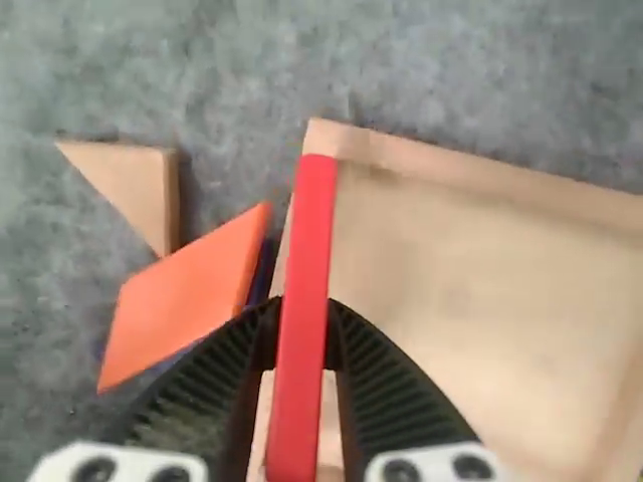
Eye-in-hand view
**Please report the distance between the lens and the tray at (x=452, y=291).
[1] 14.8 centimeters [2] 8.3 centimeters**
[1] 14.8 centimeters

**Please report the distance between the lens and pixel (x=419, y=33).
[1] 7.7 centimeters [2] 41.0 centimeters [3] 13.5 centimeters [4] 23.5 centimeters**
[3] 13.5 centimeters

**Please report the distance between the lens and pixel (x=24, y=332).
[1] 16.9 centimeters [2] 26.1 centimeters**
[1] 16.9 centimeters

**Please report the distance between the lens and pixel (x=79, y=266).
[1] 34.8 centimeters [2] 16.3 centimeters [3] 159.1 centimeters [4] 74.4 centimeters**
[2] 16.3 centimeters

